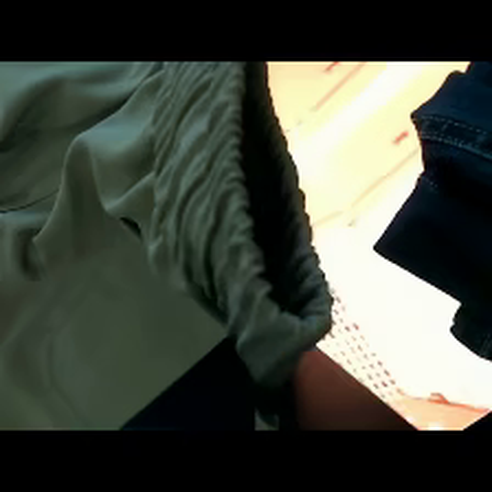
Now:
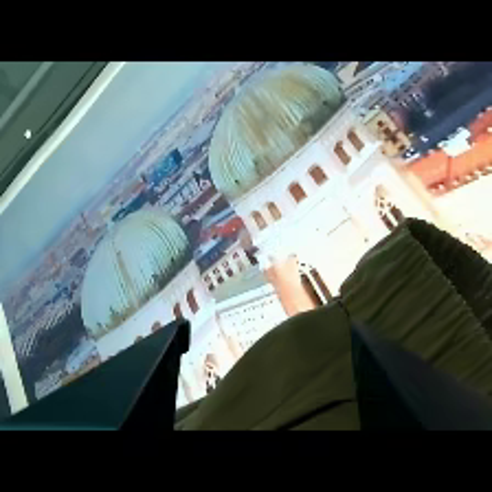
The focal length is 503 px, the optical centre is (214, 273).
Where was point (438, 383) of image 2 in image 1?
on the gripper
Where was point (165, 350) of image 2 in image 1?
on the gripper
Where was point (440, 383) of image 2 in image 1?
on the gripper
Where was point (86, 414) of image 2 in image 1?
on the gripper
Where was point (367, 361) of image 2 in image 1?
on the gripper
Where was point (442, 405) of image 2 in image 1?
on the gripper
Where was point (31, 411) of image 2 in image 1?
on the gripper
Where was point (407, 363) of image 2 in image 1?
on the gripper
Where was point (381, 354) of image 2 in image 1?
on the gripper
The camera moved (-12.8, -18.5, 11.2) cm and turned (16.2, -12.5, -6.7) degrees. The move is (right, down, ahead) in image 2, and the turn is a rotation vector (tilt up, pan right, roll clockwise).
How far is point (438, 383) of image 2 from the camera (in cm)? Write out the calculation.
In image 1: it moves with the camera, so can't triangulate
Depth by eye: about 11.5 cm
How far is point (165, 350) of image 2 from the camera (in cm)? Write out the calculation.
In image 1: it moves with the camera, so can't triangulate
Depth by eye: about 13.8 cm
